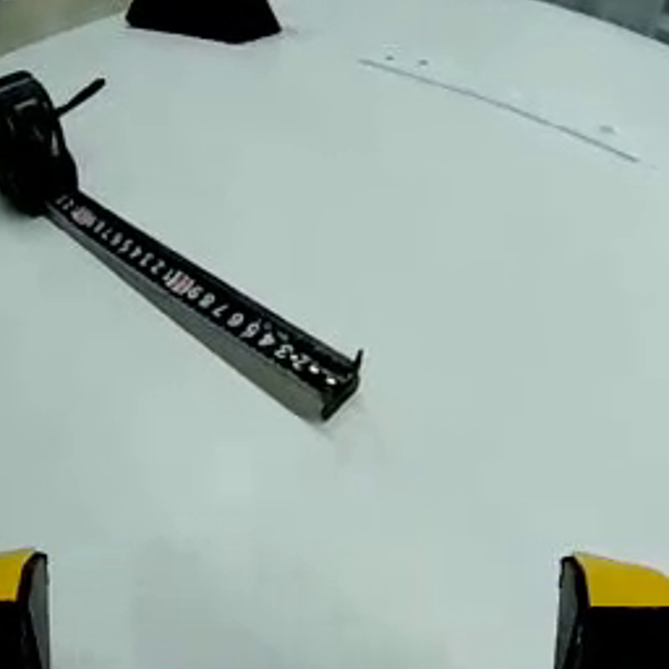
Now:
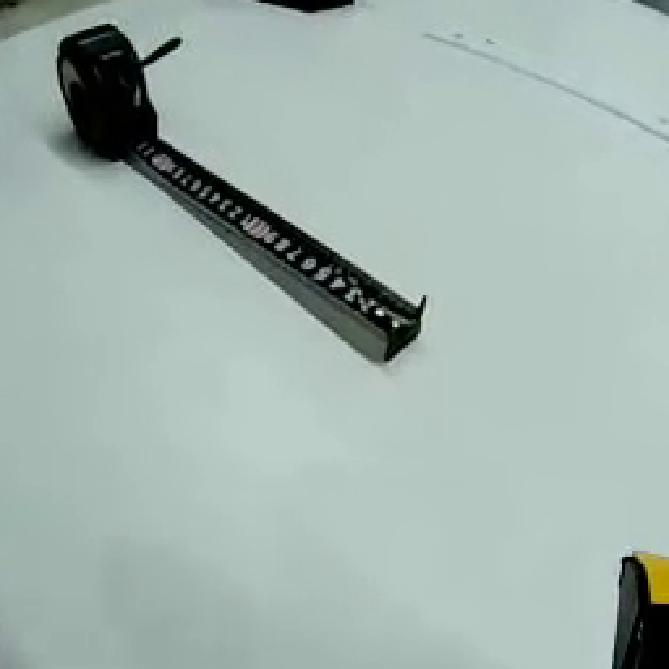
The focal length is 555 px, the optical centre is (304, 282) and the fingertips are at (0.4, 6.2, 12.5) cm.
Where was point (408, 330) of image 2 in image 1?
[344, 387]
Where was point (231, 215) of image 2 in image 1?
[153, 270]
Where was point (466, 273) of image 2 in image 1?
[404, 315]
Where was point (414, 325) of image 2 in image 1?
[351, 381]
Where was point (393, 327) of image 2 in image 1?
[328, 385]
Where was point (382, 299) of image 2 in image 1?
[316, 354]
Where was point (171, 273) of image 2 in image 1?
[93, 336]
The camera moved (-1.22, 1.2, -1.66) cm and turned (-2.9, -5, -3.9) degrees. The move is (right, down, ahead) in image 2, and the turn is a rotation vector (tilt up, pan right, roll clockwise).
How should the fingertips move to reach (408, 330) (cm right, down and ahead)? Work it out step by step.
In image 1: (344, 387)
Lens distortion: small
Without the rotation = (344, 387) rotated by (2.9, 5, 3.9) degrees = (386, 363)
Shift in y = 363 - 330 = 33 px
Pixels from centre = 363 - 282 = 81 px
Depth = (focal length · move down - pixels from centre · move ahead) / shift = (555 · 1.2 - 81 · (-1.66)) / 33 = (666 - (-134.46)) / 33 = 800.46 / 33 = 24.3 cm
Right of the camera = (x - centre x) · depth / focal length = (408 - 304) · 24.3 / 555 = 4.6 cm
Down from the camera = (y - centre y) · depth / focal length = (330 - 282) · 24.3 / 555 = 2.1 cm
Offset = (right, down, depth) - fingertips = (4.6, 2.1, 24.3) - (0.4, 6.2, 12.5) = (4.2, -4.1, 11.8) cm
Would the fingertips close on that exact spot? no
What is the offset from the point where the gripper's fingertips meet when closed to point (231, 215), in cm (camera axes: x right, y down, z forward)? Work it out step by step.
In image 1: (153, 270)
Lens distortion: too large to triangulate
Estimated depth ≈ 30.8 cm
Right of the camera = (x - centre x) · depth / focal length = (231 - 304) · 30.8 / 555 = -4.1 cm
Down from the camera = (y - centre y) · depth / focal length = (215 - 282) · 30.8 / 555 = -3.7 cm
Offset = (right, down, depth) - fingertips = (-4.1, -3.7, 30.8) - (0.4, 6.2, 12.5) = (-4.5, -9.9, 18.3) cm
Would the fingertips close on that exact spot? no
